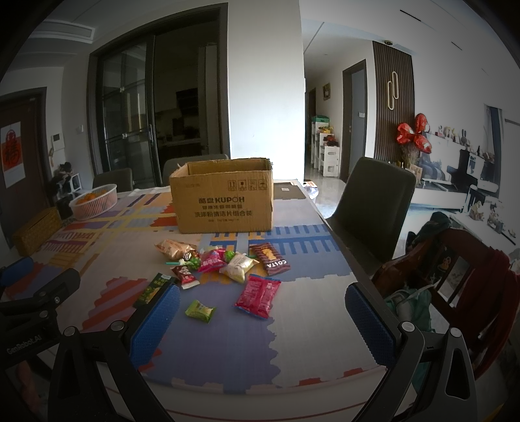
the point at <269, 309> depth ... 27 centimeters.
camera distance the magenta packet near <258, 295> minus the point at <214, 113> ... -120 centimeters.
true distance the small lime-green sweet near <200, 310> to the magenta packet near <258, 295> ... 9 centimeters.
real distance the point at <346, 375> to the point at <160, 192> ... 89 centimeters.
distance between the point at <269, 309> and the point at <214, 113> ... 166 centimeters.
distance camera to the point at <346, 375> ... 17 centimeters.
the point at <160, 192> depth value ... 79 centimeters.
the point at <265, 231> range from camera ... 48 centimeters.
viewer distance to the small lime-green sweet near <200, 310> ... 26 centimeters.
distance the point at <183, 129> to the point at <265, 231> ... 312 centimeters.
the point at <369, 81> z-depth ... 188 centimeters.
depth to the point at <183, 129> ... 284 centimeters.
